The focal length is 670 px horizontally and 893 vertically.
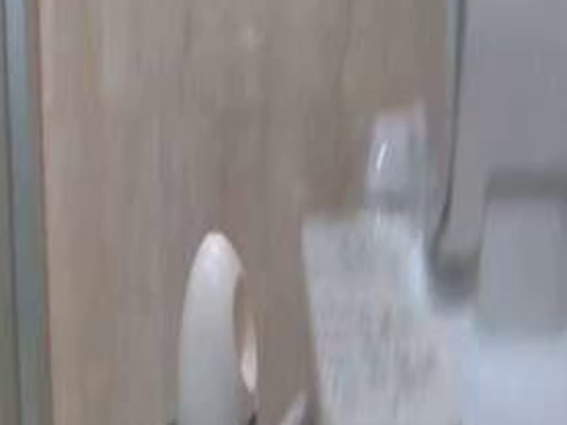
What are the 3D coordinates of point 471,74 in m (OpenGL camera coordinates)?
(0.100, 0.056, -0.387)

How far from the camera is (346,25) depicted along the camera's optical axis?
28.90 inches

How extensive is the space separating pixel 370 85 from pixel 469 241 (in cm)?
36.7

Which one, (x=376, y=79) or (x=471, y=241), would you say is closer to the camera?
(x=471, y=241)

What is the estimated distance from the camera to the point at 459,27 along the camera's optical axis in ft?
1.282

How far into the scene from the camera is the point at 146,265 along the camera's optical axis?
707 mm

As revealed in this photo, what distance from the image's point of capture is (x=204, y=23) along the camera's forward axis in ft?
2.339

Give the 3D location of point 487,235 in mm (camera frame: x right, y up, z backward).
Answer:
(114, -10, -404)

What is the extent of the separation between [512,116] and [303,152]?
0.352 metres

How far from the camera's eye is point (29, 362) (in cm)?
70.4

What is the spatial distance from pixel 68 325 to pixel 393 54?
41.7cm

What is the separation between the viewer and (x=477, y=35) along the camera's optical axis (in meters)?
0.385

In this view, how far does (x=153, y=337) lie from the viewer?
0.706 metres

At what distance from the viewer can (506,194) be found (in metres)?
0.394

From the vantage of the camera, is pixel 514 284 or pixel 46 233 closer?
pixel 514 284

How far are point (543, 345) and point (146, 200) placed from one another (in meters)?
0.426
